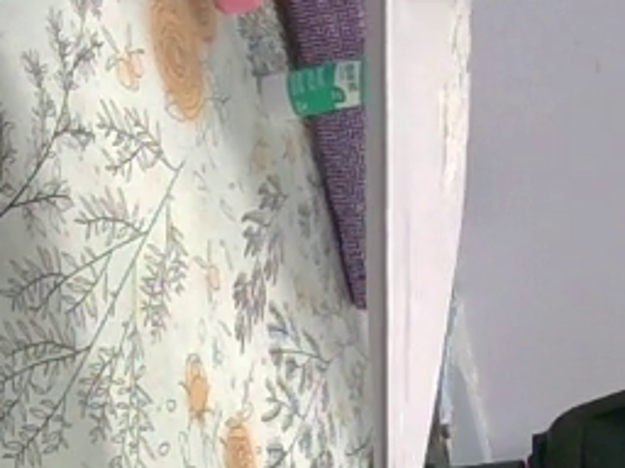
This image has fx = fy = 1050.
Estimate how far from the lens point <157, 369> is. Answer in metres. 0.313 m
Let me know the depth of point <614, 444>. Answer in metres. 0.525 m
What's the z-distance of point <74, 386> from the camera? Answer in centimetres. 26.6 cm
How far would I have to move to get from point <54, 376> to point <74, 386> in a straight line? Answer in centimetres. 1.0 cm
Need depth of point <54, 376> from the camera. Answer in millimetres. 257 mm
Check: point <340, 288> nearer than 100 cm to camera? Yes
